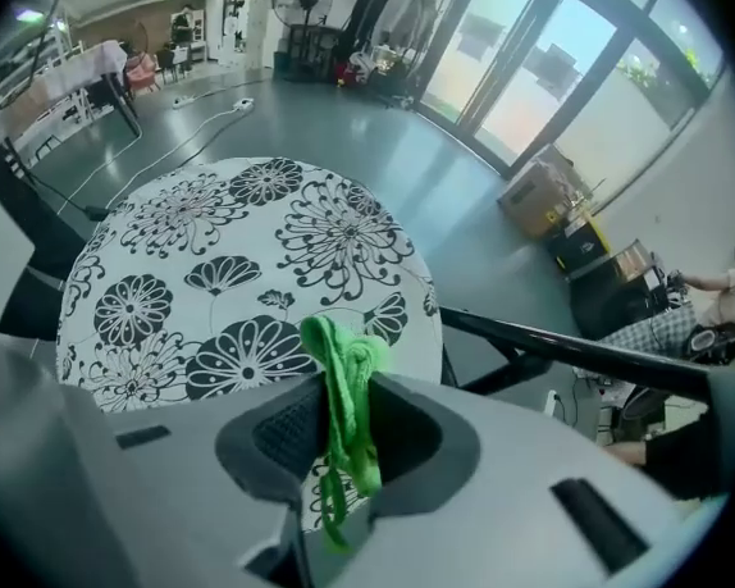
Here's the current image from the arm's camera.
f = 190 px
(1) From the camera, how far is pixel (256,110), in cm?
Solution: 92.8 centimeters
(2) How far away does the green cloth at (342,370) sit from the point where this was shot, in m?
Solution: 0.099 meters
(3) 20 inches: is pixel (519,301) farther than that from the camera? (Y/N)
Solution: Y
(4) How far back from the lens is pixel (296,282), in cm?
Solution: 16.5 centimeters
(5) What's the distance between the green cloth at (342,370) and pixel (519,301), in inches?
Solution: 50.4 inches
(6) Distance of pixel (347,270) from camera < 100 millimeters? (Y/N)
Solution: N
